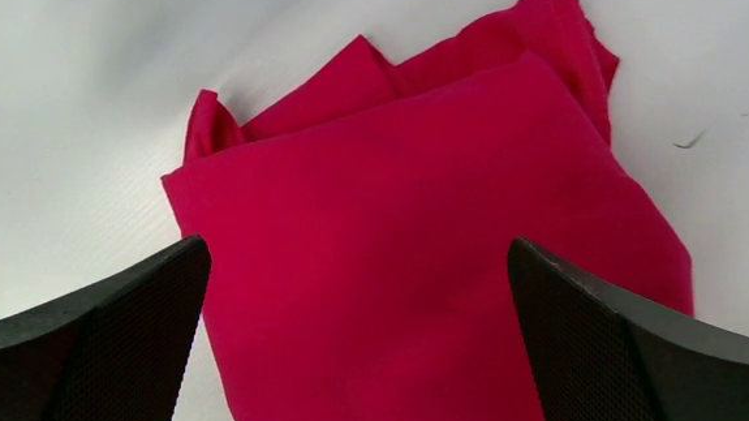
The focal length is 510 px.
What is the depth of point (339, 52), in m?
0.287
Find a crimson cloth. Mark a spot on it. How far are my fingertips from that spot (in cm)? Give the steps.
Where the fingertips would meet: at (354, 250), depth ~ 14.9 cm
Crimson cloth: at (360, 214), depth ~ 24.9 cm
Forward = object depth - fingertip depth = 24.9 - 14.9 = 10.0 cm
Right of the fingertips ~ 0.1 cm
Down from the fingertips ~ -0.5 cm
Straight-line distance = sqrt(forward**2 + right**2 + down**2) = sqrt(10.0**2 + 0.1**2 + (-0.5)**2) = 10.0 cm
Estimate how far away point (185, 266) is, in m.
0.133
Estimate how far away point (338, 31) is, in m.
0.297
